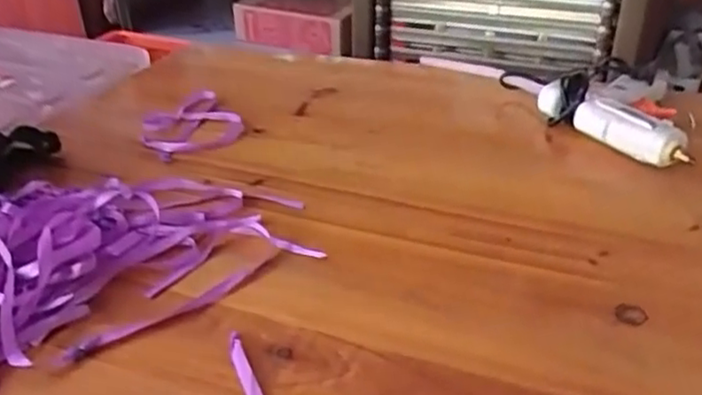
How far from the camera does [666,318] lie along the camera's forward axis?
1.611ft

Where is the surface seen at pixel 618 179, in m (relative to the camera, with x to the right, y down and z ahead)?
(0.256, -0.017, 0.659)

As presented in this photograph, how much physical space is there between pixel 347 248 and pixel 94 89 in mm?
757

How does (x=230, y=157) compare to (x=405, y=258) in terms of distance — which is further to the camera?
(x=230, y=157)

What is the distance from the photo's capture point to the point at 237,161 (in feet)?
2.362

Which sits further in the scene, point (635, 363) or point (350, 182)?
point (350, 182)

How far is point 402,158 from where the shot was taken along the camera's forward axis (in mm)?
700

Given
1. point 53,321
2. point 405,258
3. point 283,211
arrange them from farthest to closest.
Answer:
point 283,211 > point 405,258 > point 53,321

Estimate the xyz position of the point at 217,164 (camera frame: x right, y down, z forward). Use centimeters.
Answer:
(-14.1, -3.5, 72.9)

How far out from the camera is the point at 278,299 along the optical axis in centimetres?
52.0

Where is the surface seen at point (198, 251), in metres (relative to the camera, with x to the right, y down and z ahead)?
(-0.128, 0.045, 0.575)

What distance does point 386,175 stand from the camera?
0.666 meters

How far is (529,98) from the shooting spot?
2.821ft

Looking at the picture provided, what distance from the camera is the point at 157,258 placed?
56.5cm

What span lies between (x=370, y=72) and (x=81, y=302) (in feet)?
2.019

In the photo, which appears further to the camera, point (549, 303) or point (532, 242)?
point (532, 242)

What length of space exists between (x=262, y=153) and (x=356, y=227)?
173mm

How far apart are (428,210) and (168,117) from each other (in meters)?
0.367

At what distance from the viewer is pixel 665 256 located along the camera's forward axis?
0.550m

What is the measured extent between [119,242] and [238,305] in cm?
12.9

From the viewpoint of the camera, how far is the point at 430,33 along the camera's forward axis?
1.607m

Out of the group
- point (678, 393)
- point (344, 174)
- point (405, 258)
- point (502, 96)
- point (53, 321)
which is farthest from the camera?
point (502, 96)

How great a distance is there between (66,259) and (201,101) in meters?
0.370
